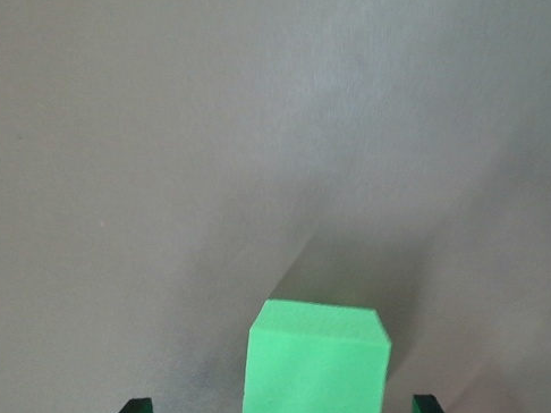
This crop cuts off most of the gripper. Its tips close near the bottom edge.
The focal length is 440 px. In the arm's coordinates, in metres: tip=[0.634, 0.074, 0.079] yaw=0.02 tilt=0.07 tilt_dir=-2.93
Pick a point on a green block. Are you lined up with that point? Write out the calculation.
Green block: pixel (314, 388)
Where the gripper would land: (290, 376)
Error right in the picture ≈ 0.011 m
Error up in the picture ≈ -0.006 m
Picture right, in the arm's axes = (cos(yaw), sin(yaw)) = (cos(0.02), sin(0.02)) = (1.000, 0.020)
Picture up, in the arm's axes = (-sin(yaw), cos(yaw)) = (-0.020, 1.000)
Move = error right × picture right + error up × picture up = 0.011 × (1.000, 0.020) + (-0.006) × (-0.020, 1.000) = (0.011, -0.006) m
New position = tip + move = (0.634, 0.074) + (0.011, -0.006) = (0.645, 0.068) m
Length of the move = √(0.011² + (-0.006)²) = 0.013 m
Lined up (within 0.02 m)? 0.013 < 0.02, so yes
